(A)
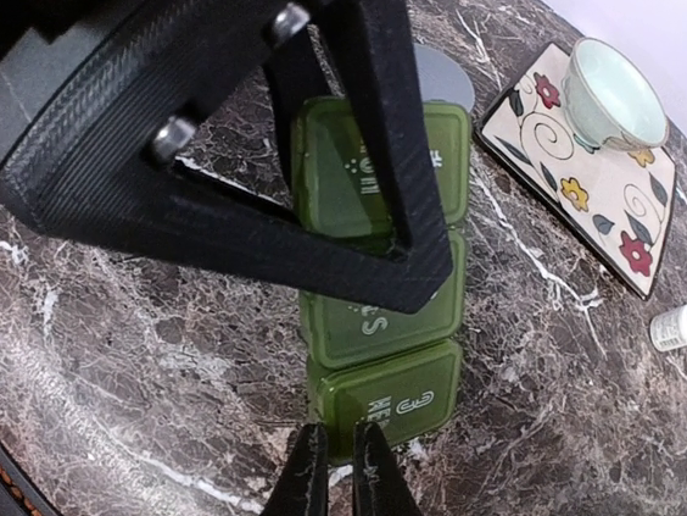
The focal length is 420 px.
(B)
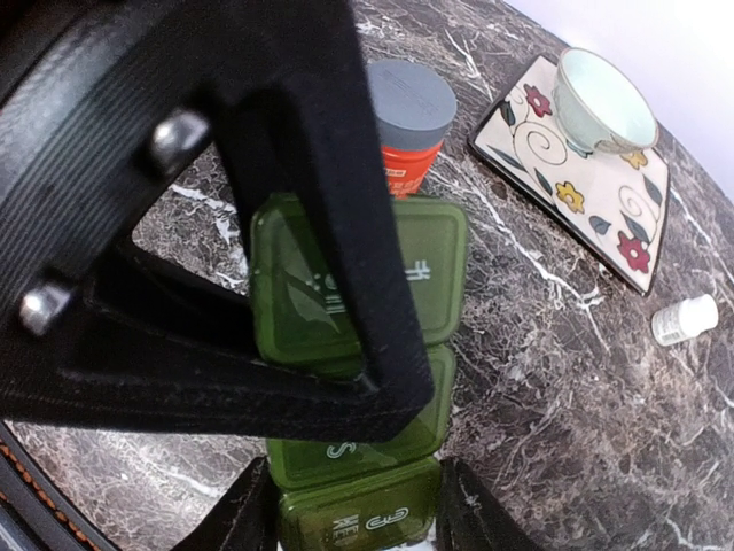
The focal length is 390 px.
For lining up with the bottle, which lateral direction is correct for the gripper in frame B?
right
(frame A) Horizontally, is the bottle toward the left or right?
right
